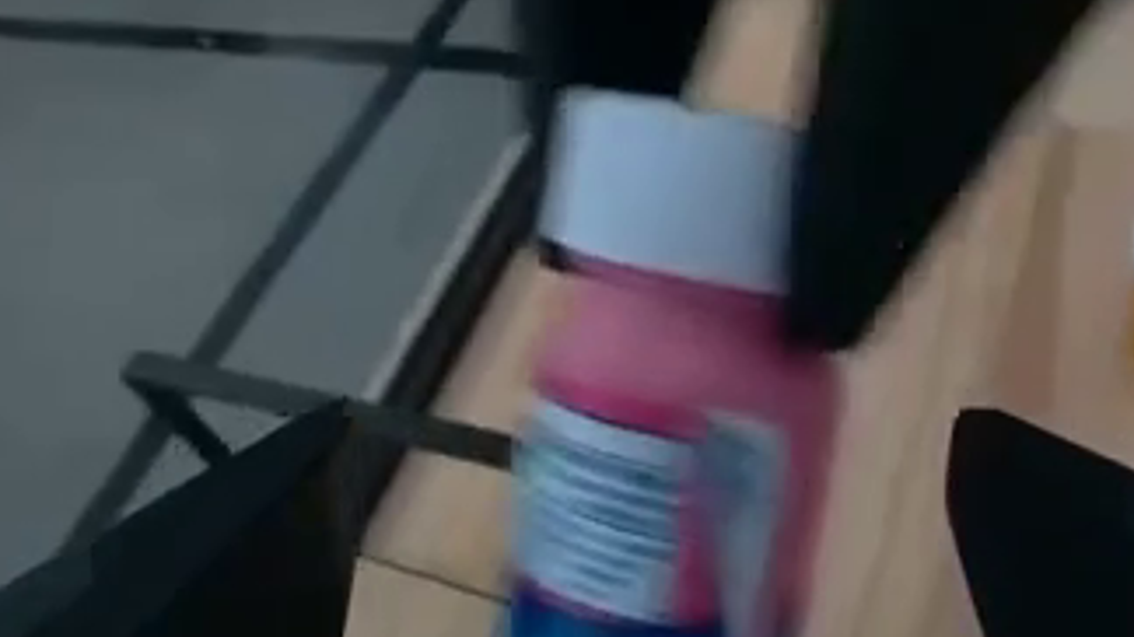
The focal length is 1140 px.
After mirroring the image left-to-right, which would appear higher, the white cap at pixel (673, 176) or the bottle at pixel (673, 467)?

the white cap

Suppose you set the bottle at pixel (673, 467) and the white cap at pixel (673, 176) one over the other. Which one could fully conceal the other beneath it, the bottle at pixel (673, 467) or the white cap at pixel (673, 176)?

the bottle

